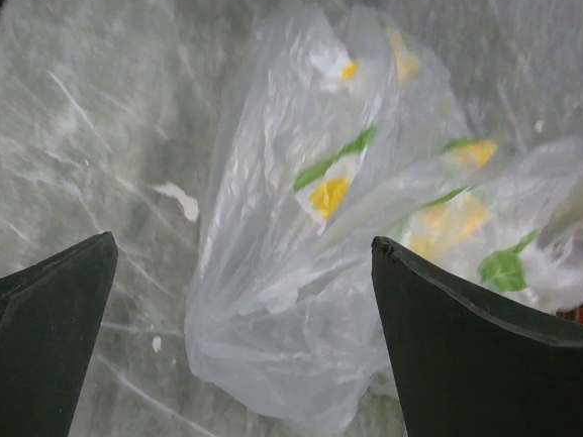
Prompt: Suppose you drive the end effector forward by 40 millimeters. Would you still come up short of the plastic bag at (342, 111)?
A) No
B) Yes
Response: B

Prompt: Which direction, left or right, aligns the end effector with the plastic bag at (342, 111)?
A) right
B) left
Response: A

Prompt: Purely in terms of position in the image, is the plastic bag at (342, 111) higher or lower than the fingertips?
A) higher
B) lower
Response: A

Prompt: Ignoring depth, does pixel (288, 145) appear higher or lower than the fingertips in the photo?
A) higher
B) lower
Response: A

